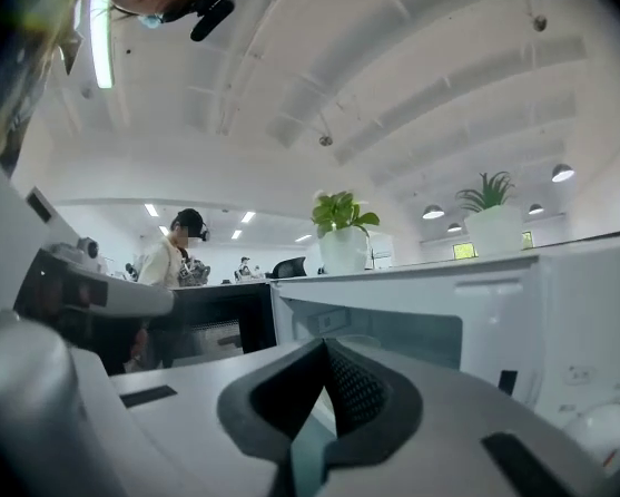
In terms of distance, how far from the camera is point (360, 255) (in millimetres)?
254

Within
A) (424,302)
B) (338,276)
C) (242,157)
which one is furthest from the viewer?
(242,157)

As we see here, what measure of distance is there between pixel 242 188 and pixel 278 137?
124.3cm

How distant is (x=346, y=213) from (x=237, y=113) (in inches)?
120.66

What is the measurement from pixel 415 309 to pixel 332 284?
9.2 cm

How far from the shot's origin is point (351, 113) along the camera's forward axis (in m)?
2.395

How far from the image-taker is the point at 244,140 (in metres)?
2.700

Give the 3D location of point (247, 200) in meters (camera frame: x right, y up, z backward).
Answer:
(-1.052, 0.816, -2.740)

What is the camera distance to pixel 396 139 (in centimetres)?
287.4

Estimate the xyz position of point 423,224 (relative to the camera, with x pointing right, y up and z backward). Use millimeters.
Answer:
(3839, 865, -4964)

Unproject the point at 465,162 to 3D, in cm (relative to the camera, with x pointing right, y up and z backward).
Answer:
(347.0, 204.9, -268.1)

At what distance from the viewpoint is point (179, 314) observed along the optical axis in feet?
0.737

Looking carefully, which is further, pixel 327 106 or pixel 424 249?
pixel 424 249

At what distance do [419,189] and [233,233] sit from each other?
537.2 centimetres

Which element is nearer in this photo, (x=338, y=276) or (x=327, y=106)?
(x=338, y=276)

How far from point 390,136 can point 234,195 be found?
3.146 meters

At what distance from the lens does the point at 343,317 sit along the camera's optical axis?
1.346ft

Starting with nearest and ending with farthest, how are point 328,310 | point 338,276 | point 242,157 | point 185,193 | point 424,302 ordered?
point 424,302
point 338,276
point 328,310
point 185,193
point 242,157

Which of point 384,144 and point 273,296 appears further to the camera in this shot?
point 384,144

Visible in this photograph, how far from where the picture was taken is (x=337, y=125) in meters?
2.720

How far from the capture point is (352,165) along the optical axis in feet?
12.505

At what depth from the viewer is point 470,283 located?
0.230ft

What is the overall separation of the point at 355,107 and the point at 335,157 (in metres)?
1.332
